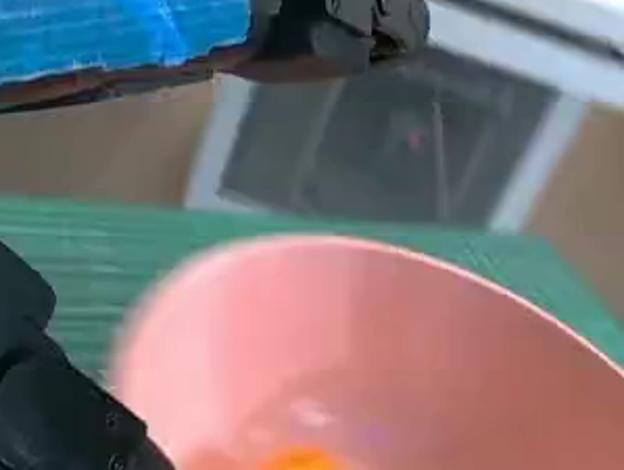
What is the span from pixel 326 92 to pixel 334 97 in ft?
0.06

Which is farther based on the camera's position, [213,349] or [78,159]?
[78,159]

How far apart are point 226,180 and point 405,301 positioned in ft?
4.38

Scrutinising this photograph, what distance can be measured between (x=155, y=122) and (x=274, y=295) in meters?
1.73

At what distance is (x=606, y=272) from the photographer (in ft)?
6.86

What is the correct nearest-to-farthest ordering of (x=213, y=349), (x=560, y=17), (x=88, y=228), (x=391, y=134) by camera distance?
(x=213, y=349) < (x=88, y=228) < (x=560, y=17) < (x=391, y=134)

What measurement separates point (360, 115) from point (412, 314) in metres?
1.23

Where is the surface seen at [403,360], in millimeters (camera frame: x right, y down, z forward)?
(37, 50, 340)

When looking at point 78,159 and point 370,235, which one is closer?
point 370,235

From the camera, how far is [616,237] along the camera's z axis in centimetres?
227.4

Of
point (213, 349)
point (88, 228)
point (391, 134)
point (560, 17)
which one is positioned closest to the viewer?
point (213, 349)

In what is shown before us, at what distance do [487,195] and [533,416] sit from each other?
126.8cm

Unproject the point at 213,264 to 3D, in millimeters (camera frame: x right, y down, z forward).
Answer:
(-34, 10, 287)

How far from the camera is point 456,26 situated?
1108 millimetres

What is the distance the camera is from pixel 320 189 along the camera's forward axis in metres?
1.63

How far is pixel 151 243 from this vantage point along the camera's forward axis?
17.44 inches

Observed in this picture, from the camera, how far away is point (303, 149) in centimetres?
158.8

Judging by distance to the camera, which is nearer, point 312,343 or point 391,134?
point 312,343

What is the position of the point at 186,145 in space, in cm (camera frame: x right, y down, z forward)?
(-30.0, -21.5, 194.1)

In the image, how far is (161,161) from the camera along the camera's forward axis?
72.43 inches

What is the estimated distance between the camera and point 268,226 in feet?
1.62

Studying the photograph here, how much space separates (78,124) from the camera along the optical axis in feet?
6.06
